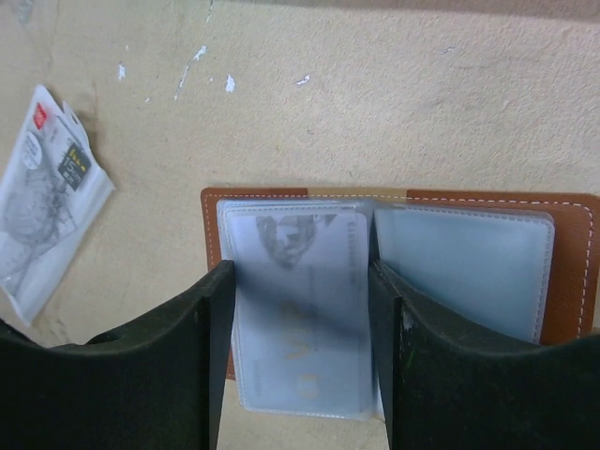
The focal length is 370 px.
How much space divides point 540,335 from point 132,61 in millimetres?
220

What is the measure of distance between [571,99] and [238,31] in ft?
0.421

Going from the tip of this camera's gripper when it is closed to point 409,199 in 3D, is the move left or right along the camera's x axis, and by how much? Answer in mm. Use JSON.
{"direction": "right", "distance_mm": 41}

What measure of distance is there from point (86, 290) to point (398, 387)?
23.4 cm

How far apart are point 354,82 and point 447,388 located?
0.114 metres

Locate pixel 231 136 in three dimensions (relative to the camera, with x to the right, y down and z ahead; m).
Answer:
(-0.035, -0.043, 0.171)

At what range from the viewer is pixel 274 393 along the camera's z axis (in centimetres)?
16.1

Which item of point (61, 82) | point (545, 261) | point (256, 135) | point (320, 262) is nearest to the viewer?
point (545, 261)

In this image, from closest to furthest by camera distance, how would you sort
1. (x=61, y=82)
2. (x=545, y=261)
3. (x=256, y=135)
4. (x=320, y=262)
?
(x=545, y=261) < (x=320, y=262) < (x=256, y=135) < (x=61, y=82)

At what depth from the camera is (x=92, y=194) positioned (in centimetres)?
21.7

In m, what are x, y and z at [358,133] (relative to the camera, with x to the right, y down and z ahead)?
(0.020, -0.038, 0.144)

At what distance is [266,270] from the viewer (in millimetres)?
148

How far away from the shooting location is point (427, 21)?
125 millimetres

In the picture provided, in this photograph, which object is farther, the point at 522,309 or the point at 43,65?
the point at 43,65

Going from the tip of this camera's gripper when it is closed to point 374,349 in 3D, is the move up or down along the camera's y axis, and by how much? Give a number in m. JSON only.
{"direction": "down", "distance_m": 0.029}

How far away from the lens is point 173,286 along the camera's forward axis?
211 mm

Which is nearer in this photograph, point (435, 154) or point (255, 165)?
point (435, 154)

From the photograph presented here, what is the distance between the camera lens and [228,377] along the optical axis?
20.3 centimetres

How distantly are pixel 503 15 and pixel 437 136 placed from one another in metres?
0.041

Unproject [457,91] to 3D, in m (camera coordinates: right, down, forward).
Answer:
(0.052, -0.048, 0.126)

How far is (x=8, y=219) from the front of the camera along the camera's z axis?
0.268m

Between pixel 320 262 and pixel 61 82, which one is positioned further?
pixel 61 82

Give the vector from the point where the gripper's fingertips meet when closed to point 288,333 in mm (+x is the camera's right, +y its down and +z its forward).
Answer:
(-6, 27, 3)

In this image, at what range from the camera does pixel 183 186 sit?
19.1 cm

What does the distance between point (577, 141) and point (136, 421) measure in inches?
5.50

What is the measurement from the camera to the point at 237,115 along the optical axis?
0.167 m

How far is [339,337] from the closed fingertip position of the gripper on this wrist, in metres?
0.031
